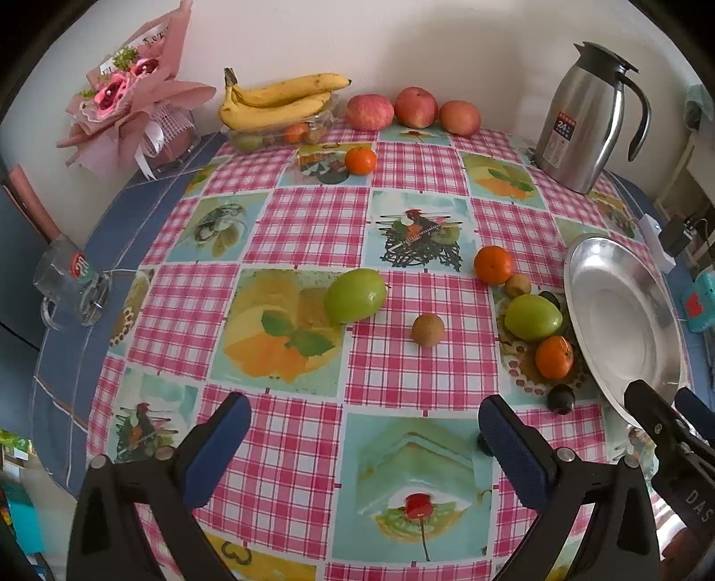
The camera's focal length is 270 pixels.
Jaw opening for the brown fruit @ (428,327)?
1: 5.8 in
2: 1.0 in
3: 3.2 in
4: 1.8 in
2

What is the direct line distance between the brown fruit @ (428,327) and the tangerine @ (361,160)?
1: 4.5 in
2: 17.0 in
3: 8.7 in
3

In this image, which is closer: the tangerine @ (361,160) or the dark fruit @ (559,400)?
1: the dark fruit
2: the tangerine
1

Between the orange @ (554,354) and the dark fruit @ (559,400), how far is it?
1: 1.5 in
2: 3.1 in
1

Checking: how far is the brown fruit @ (428,327) from my camera right now?
1: 13.1 in
2: 7.9 in
3: 21.9 in
4: 4.7 in
2

